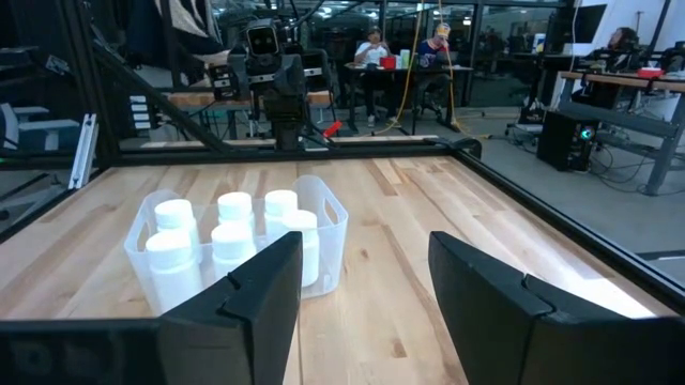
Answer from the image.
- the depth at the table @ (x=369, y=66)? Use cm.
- approx. 379.1cm
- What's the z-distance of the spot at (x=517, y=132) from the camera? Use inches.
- approx. 162.0in
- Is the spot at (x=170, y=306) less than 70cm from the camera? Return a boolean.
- true
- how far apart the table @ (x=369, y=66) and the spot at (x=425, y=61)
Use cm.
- approx. 62.5cm
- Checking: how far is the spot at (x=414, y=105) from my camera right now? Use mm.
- approx. 4354mm
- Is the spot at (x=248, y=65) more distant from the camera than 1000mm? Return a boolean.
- false
